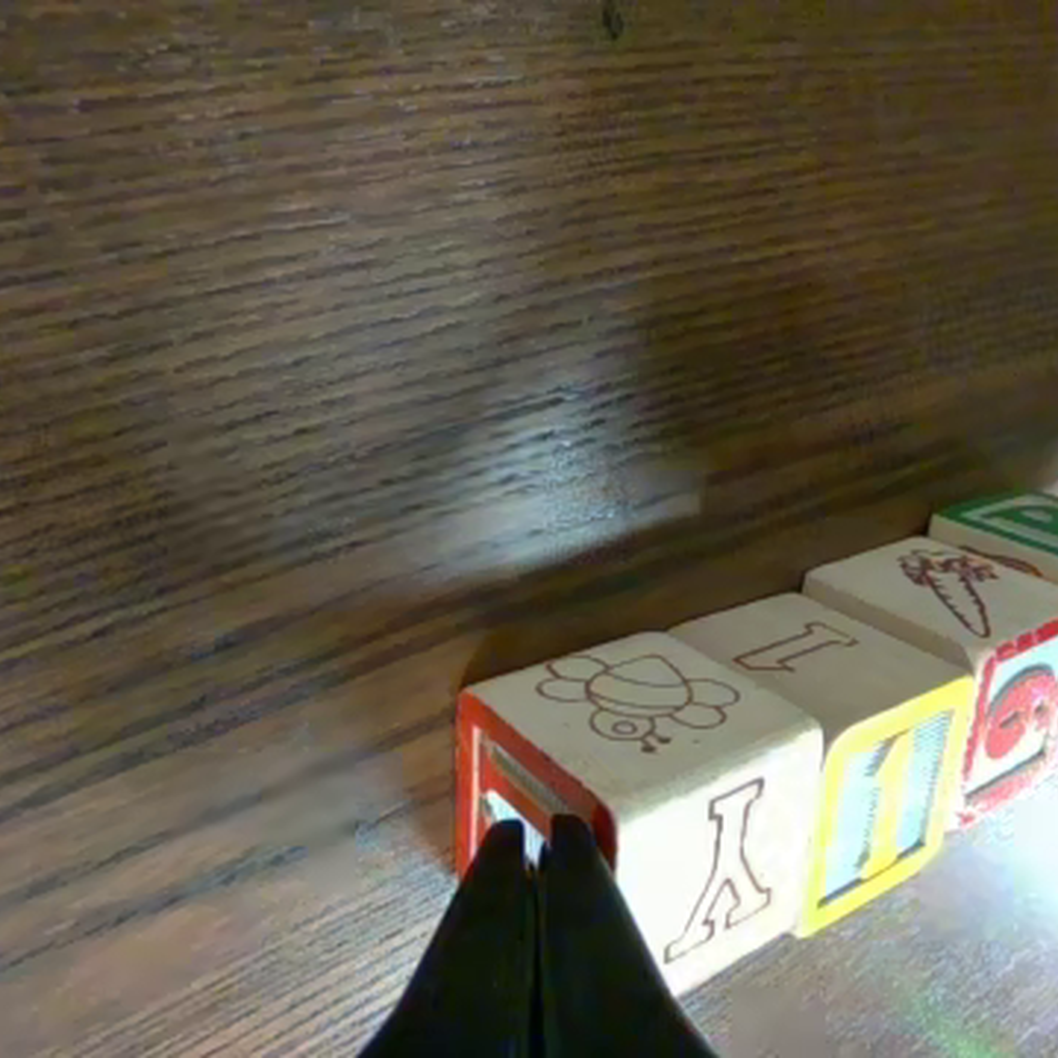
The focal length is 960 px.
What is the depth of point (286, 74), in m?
0.082
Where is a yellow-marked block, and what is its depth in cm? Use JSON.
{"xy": [886, 695], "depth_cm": 11.7}
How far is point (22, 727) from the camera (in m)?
0.086
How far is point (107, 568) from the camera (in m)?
0.086
